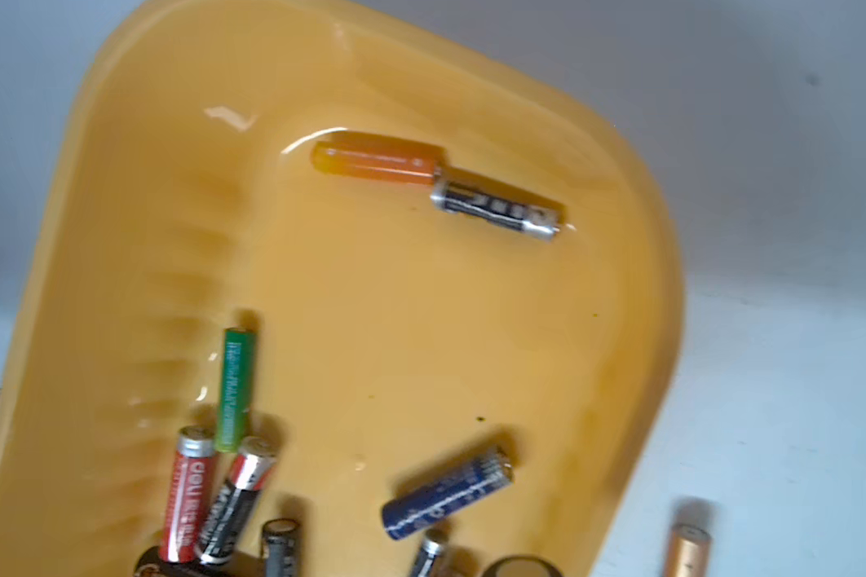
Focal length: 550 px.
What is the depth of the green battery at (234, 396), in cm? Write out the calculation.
True size ≈ 4.3 cm
Opposite edges: (229, 452), (240, 329)
Apparent size = √((240 − 229)² + (452 − 329)²) = 123 px
Depth = focal length × true size / apparent size = 550 × 4.3 / 123 = 19.2 cm
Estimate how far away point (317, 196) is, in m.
0.196
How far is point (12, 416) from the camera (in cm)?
15.2
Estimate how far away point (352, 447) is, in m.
0.203
